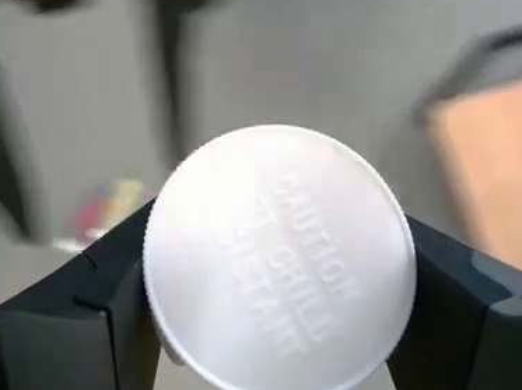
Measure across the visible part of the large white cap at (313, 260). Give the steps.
Real size ≈ 4.3 cm
Opposite edges: (144, 260), (413, 260)
Size in pixels = 413 - 144 = 269 px
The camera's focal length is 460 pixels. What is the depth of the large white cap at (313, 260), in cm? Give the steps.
Distance from the camera = focal length * real size / size in pixels = 460 * 4.3 / 269 = 7.4 cm
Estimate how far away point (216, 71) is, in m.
0.489
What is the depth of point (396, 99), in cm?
45.2
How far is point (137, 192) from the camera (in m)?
0.472
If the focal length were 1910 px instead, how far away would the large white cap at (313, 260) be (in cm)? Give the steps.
Distance from the camera = focal length * real size / size in pixels = 1910 * 4.3 / 269 = 30.5 cm
